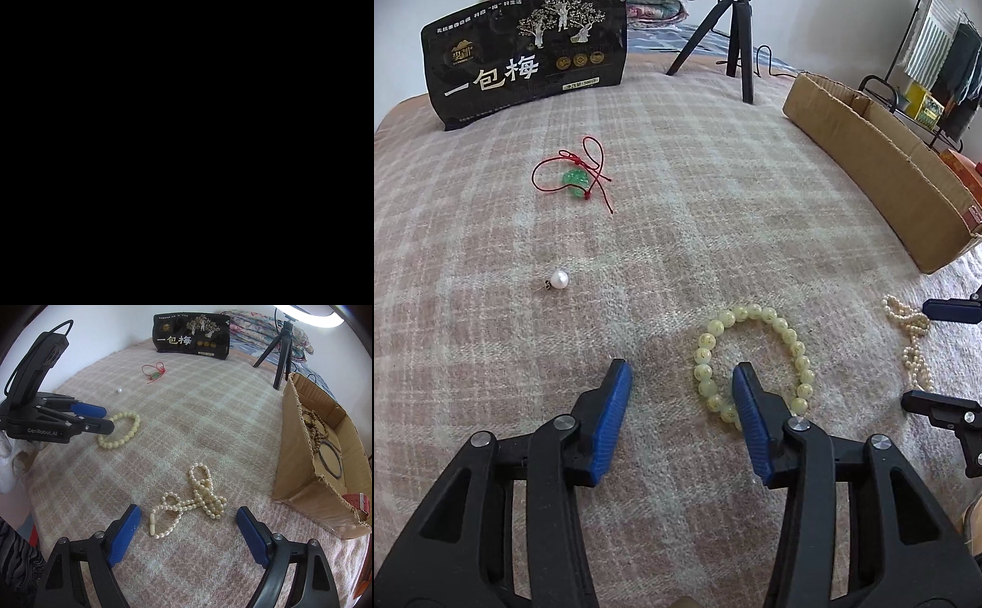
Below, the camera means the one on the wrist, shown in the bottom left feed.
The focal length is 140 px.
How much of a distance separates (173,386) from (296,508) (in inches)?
9.42

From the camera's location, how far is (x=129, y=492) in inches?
4.79

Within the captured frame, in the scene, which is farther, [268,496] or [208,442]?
[208,442]

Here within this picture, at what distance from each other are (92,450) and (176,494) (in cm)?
11.6

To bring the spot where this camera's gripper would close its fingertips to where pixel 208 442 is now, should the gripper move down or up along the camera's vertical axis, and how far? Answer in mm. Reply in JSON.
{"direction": "up", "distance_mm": 63}

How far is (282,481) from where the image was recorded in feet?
0.35

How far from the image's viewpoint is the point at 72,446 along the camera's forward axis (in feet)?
0.49

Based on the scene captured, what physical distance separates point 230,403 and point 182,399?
0.233 feet

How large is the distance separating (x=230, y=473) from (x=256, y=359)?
50.8 cm

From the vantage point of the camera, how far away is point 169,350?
33.2 centimetres

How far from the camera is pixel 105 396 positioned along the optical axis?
0.21 meters

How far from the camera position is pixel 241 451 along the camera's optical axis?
14.6 centimetres

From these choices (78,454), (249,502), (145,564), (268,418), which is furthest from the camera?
(268,418)

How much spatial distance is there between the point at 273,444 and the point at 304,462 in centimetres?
8.6

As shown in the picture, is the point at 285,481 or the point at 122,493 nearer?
the point at 285,481

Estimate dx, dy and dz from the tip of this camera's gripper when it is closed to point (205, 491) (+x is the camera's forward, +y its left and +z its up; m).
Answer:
(-0.011, -0.014, 0.015)

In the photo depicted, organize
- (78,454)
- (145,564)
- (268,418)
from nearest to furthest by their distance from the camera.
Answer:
1. (145,564)
2. (78,454)
3. (268,418)

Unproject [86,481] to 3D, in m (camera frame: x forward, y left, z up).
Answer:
(0.125, 0.108, -0.015)

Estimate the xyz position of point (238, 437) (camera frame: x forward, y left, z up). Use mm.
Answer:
(156, -60, 34)

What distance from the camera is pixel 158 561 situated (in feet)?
0.31

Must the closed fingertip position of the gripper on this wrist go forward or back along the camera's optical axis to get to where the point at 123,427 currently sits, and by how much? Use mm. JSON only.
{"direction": "forward", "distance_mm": 35}

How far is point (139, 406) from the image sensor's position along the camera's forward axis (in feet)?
0.60

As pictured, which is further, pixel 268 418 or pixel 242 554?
pixel 268 418

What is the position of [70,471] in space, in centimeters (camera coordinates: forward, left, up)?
(13.1, 14.1, -0.5)

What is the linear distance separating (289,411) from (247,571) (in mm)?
180

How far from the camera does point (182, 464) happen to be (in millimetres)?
137

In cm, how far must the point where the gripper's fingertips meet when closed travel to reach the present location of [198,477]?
2.8
